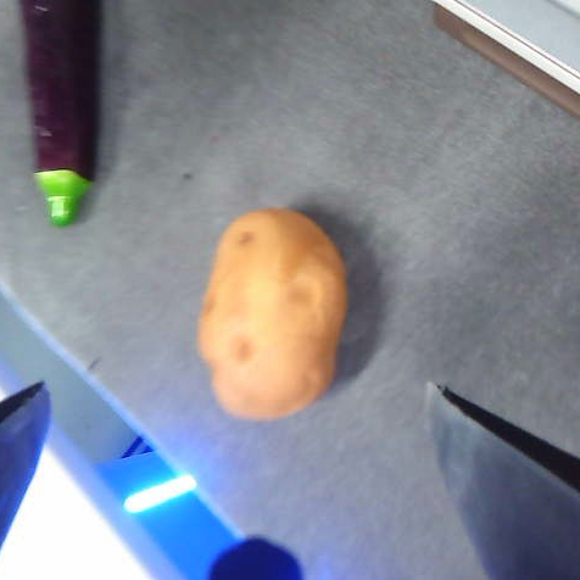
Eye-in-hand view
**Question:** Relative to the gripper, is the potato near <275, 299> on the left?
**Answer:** No

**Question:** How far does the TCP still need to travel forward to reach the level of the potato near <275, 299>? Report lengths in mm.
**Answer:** In the pointing direction, the distance still to close between the jaws and the potato near <275, 299> is 90 millimeters.

